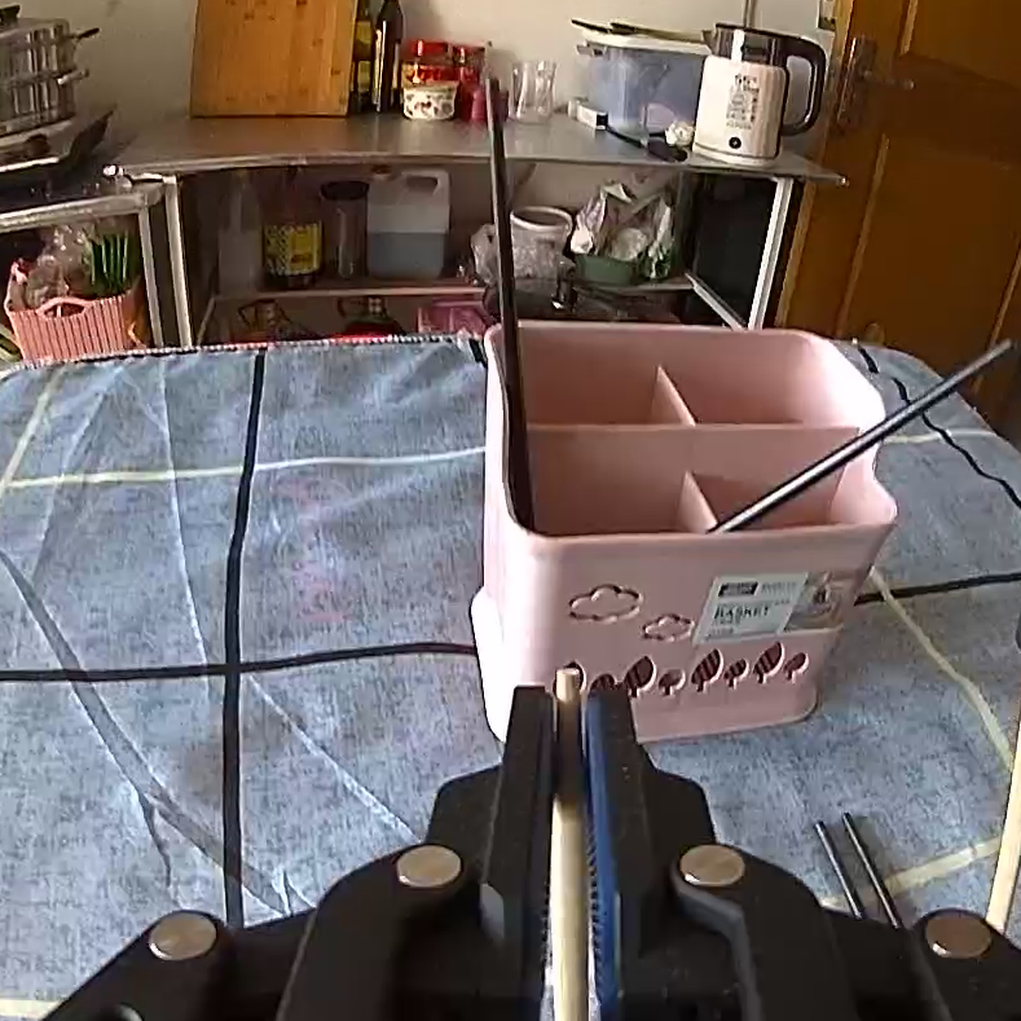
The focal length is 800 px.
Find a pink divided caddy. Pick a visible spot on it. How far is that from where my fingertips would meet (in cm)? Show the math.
Where the fingertips would meet: at (562, 711), depth: about 13.1 cm
Pink divided caddy: at (658, 434), depth: about 29.0 cm
Ahead = object depth - fingertip depth = 29.0 - 13.1 = 15.9 cm
Right of the fingertips: about 3.5 cm
Down from the fingertips: about -6.0 cm
Total distance = sqrt(ahead^2 + right^2 + down^2) = sqrt(15.9^2 + 3.5^2 + (-6.0)^2) = 17.4 cm
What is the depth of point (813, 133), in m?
1.34
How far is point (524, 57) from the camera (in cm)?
142.9
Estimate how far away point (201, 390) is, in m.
0.50
